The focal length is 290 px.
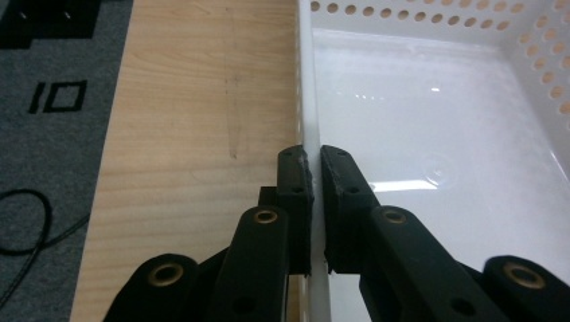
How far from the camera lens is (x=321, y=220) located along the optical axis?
8.8 cm

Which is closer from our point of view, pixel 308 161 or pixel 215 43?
pixel 308 161

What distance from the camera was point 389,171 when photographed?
19.0 centimetres

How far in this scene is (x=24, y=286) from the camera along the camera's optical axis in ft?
2.115

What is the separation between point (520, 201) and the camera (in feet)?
0.623

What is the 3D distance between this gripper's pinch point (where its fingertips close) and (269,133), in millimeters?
92

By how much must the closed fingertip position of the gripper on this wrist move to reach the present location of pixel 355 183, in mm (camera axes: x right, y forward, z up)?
(10, -32, 1)

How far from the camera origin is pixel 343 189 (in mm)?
79

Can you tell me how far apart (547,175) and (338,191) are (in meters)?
0.210

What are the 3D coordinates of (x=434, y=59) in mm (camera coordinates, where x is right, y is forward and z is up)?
(126, 244, 85)

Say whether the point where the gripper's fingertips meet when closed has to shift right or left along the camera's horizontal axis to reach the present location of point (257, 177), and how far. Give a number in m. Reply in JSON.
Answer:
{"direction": "left", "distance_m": 0.027}

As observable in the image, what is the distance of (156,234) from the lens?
6.34 inches

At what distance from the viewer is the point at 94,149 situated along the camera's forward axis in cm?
81.0

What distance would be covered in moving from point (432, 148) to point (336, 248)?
156mm

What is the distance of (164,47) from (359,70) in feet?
0.506

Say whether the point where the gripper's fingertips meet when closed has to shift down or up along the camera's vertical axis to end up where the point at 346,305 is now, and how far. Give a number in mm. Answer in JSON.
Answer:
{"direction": "down", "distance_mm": 62}

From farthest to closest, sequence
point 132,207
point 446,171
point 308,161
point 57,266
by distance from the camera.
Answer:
1. point 57,266
2. point 446,171
3. point 132,207
4. point 308,161

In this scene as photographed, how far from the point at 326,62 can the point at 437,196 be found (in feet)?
0.420

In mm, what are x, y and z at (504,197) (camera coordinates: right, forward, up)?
(144, 190, -24)

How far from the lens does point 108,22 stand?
3.441 ft

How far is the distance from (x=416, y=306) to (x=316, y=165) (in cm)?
5.7

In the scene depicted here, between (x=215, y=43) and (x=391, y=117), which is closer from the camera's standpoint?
(x=391, y=117)

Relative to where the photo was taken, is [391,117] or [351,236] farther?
[391,117]

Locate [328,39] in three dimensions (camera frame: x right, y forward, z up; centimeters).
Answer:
(3.6, 24.1, 10.1)

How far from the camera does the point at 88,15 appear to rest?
1050 millimetres

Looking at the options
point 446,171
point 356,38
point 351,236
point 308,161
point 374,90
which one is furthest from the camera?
point 356,38

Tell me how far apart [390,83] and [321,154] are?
0.505ft
